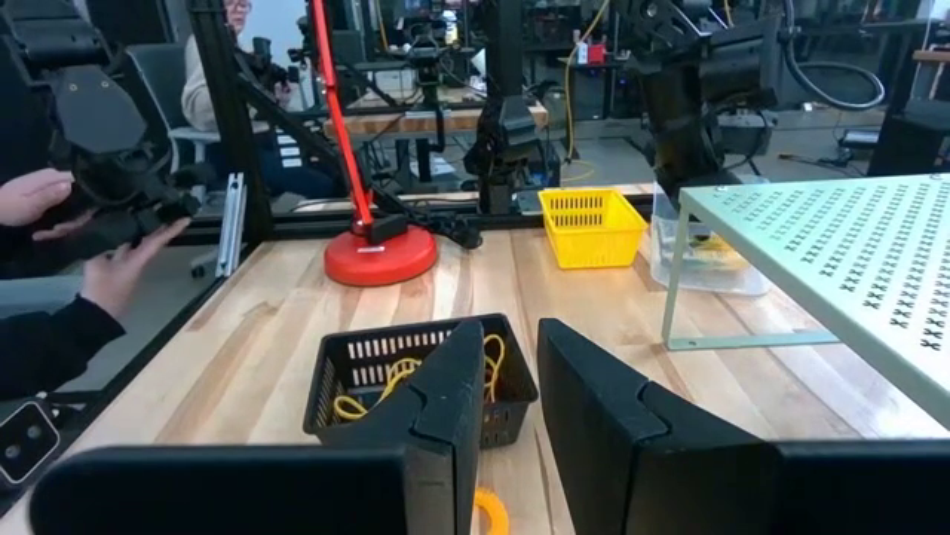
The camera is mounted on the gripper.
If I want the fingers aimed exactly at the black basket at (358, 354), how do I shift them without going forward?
left by 10.6 cm, down by 15.7 cm
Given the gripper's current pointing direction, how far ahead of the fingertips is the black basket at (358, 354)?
25.7 cm
